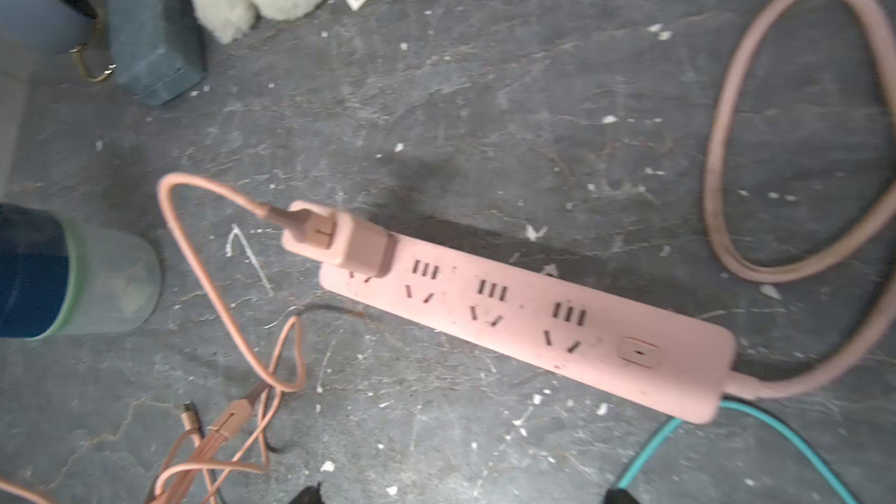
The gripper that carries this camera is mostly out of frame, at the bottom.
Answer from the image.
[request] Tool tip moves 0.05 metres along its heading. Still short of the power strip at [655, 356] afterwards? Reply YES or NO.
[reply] YES
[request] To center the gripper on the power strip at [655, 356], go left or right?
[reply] Right, no doubt.
